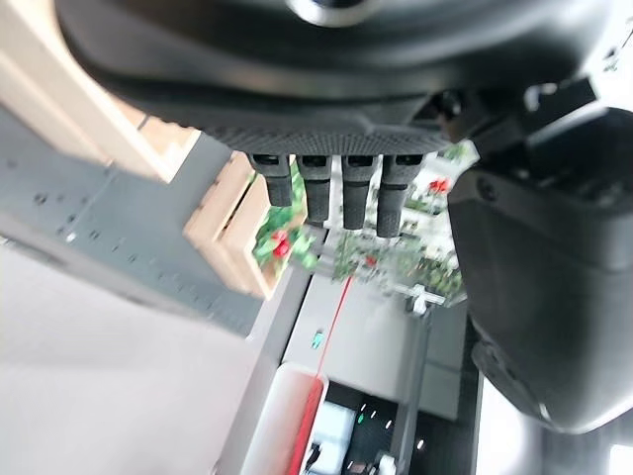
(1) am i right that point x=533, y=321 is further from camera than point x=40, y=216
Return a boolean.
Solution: false
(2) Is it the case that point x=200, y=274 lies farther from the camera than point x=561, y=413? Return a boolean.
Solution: true
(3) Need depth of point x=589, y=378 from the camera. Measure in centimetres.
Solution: Maybe 6.4 centimeters.
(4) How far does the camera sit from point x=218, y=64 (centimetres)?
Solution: About 4.8 centimeters from the camera.
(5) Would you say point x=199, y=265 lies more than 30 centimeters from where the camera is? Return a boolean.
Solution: true
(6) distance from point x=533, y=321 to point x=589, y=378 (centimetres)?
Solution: The distance is about 1.6 centimeters.
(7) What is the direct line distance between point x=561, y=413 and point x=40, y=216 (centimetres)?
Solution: About 44.3 centimeters, straight-line.
